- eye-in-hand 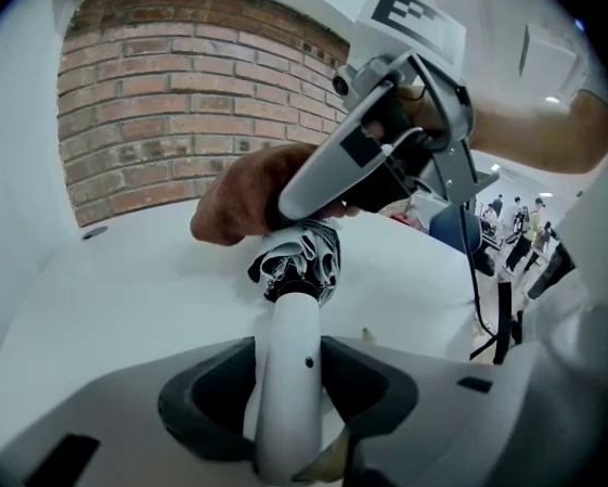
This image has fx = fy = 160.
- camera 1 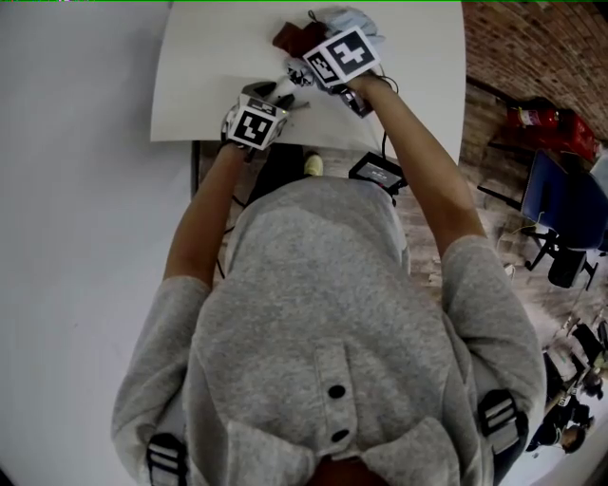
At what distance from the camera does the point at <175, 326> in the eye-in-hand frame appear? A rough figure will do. The depth of the point at <175, 326> in the eye-in-hand frame is 109 mm.
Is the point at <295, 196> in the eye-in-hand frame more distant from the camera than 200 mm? No
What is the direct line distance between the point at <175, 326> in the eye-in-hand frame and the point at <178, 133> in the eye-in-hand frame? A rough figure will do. Measured in 3D, the distance from the point at <175, 326> in the eye-in-hand frame to the point at <178, 133> in the eye-in-hand frame is 474 mm.
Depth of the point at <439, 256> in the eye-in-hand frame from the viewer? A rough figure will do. The camera sees the point at <439, 256> in the eye-in-hand frame at a depth of 304 mm.
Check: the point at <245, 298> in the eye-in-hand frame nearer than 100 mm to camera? No
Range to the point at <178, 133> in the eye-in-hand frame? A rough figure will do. The point at <178, 133> in the eye-in-hand frame sits 320 mm from the camera.
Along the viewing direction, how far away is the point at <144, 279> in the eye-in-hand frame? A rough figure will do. Measured from the camera, the point at <144, 279> in the eye-in-hand frame is 144 mm away.
